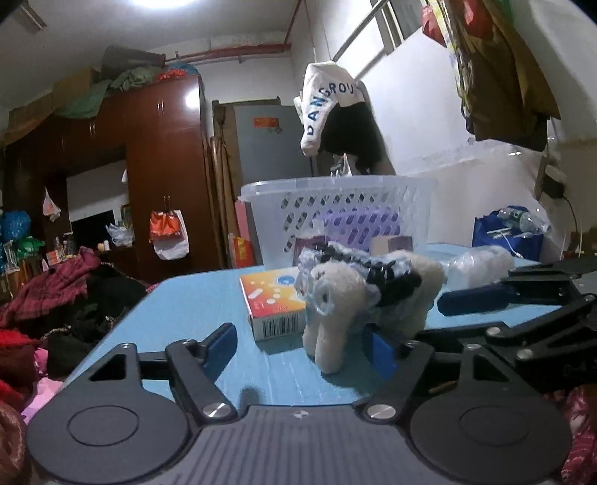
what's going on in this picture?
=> a black gripper is close to a small fluffy stuffed animal on a blue table, with a little box and a plastic basket nearby in a cluttered room with a big brown wardrobe.
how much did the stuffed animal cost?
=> i can't tell what it cost from the photo.
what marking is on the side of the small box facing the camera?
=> a black-and-white barcode
Tell me if the white perforated basket at 336,209 is nearer to the camera than 0.18 m. Yes or no?
=> no
